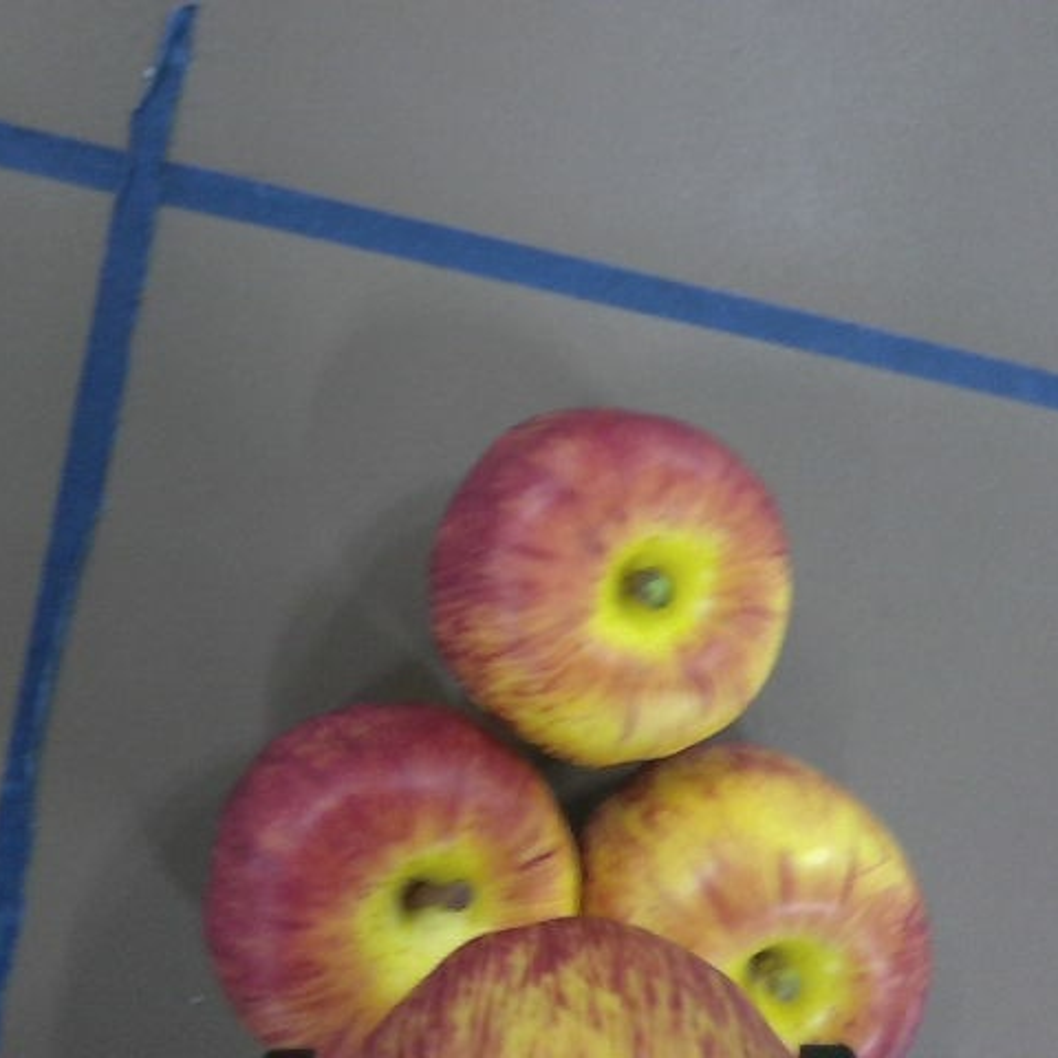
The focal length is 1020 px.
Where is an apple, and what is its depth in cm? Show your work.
Pixel: (386, 836)
Opposite edges: (211, 954), (528, 763)
Size in the image = sqrt((528 - 211)**2 + (954 - 763)**2) = 370 px
Actual size ~ 6.8 cm
Distance = focal length * actual size / size in the image = 1020 * 6.8 / 370 = 18.7 cm
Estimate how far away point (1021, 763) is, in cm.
27.9
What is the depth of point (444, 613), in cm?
20.4
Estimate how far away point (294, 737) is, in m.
0.20
